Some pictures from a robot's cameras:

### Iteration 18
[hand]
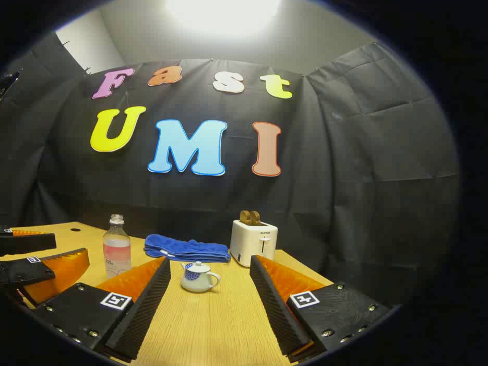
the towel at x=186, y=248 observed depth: 546 mm
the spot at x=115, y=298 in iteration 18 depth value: 46 mm

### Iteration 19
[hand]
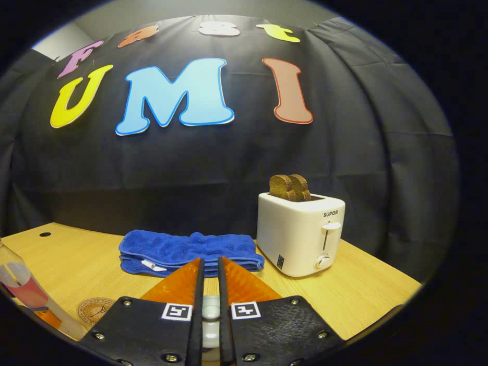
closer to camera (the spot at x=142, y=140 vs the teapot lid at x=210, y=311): The teapot lid at x=210, y=311
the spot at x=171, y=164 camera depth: 415 mm
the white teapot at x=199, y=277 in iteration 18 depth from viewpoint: 309 mm
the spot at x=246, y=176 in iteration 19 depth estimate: 465 mm
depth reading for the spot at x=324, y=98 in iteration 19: 515 mm
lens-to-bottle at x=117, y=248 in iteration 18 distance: 223 mm
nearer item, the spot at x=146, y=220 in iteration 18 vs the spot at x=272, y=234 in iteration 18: The spot at x=272, y=234 in iteration 18
